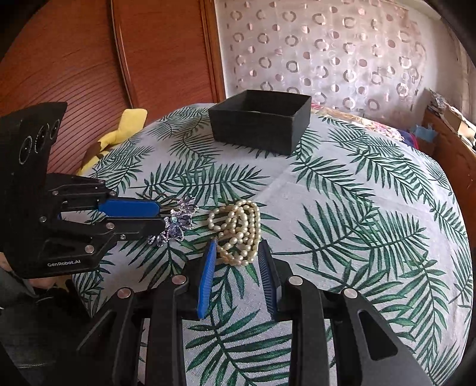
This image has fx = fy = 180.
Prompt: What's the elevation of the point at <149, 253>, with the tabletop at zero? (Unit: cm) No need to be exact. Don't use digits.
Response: zero centimetres

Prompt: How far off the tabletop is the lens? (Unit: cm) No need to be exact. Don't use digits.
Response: thirteen centimetres

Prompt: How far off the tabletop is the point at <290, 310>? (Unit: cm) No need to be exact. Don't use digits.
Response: six centimetres

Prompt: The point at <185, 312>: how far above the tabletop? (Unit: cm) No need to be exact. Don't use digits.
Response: six centimetres

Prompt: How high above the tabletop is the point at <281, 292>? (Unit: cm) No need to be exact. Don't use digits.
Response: five centimetres

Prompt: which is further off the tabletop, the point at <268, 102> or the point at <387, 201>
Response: the point at <268, 102>

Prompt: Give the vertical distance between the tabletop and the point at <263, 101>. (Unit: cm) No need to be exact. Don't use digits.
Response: four centimetres

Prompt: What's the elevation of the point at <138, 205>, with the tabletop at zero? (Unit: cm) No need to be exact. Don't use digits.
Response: three centimetres

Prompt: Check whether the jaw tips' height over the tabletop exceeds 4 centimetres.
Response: no

